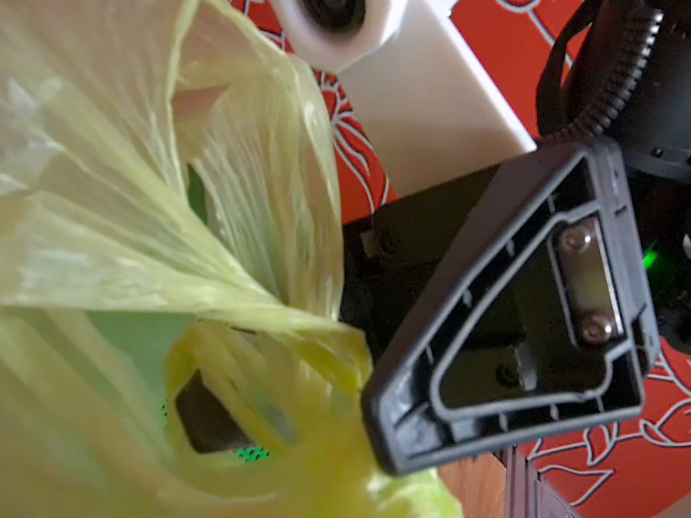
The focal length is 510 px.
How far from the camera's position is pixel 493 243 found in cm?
11.0

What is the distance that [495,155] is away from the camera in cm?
15.9

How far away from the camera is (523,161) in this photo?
0.132 meters

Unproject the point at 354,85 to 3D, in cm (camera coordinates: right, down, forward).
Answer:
(0.4, -4.6, 15.7)

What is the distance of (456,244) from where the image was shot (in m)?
0.116

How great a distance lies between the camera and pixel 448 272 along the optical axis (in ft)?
0.356

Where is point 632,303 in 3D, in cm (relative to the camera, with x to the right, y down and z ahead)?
(7.3, 1.1, 12.5)

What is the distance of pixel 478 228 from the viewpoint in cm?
11.7

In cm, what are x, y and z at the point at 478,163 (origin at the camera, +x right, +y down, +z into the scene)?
(4.2, -2.7, 16.2)

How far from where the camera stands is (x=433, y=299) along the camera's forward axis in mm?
103

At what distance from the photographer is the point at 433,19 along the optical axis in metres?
0.143

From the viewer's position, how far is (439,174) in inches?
6.65
